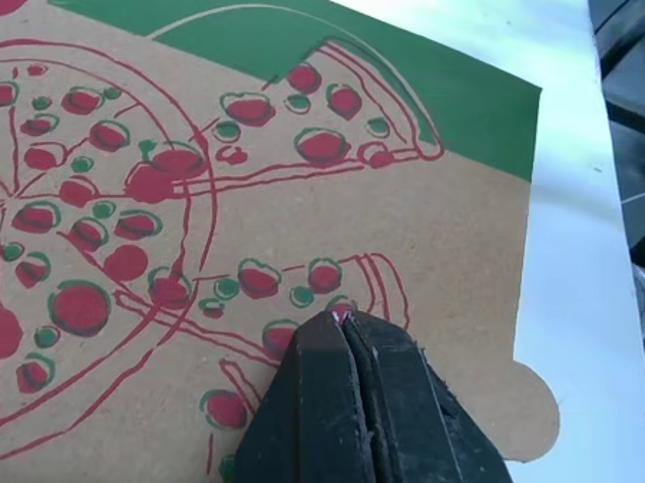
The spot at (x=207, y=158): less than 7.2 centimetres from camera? no
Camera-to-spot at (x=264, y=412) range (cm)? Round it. Roughly 7 centimetres from the viewpoint.
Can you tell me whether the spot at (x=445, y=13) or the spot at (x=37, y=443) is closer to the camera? That's the spot at (x=37, y=443).
